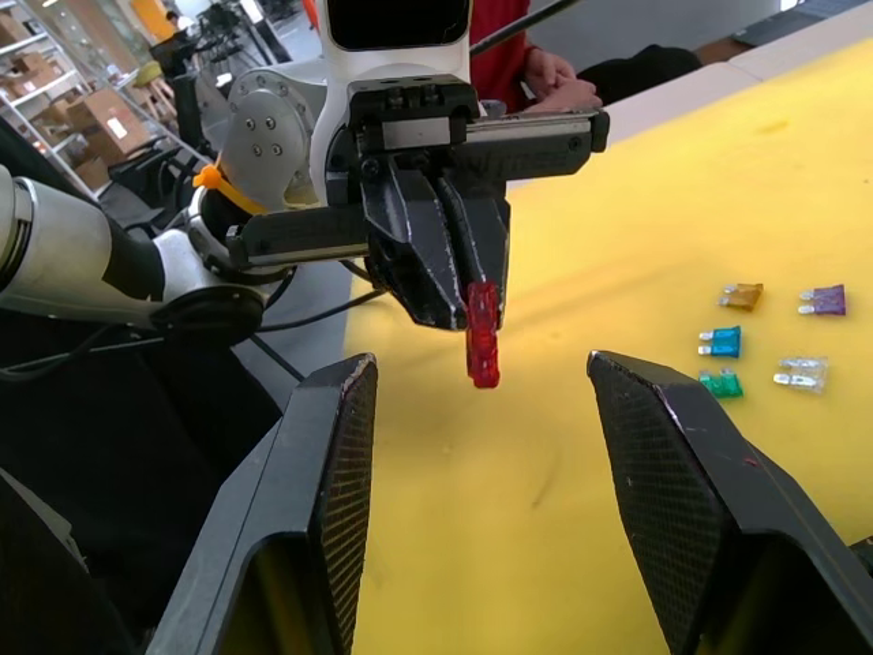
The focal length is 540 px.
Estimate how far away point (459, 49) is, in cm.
15.7
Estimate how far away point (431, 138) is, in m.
0.149
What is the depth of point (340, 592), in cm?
6.6
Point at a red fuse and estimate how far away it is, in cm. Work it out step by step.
Location: (480, 351)
Edges: (482, 281), (484, 388)
Size in pixels = sqrt((484 - 482)**2 + (388 - 281)**2) = 107 px
True size ~ 1.9 cm
Distance = focal length * true size / size in pixels = 540 * 1.9 / 107 = 9.6 cm
